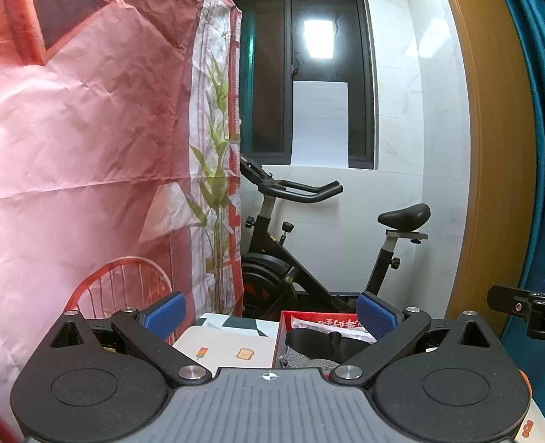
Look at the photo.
Point to the pink printed backdrop, then give the depth in millimetres. (98, 152), 373 millimetres
Camera distance of the black exercise bike @ (295, 268)? 1224 millimetres
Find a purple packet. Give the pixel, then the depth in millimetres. not found
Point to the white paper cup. not in frame
How far does the point at (173, 135) lie from the point of view of this shot? 604 millimetres
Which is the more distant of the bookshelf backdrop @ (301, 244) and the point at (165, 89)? not in the image
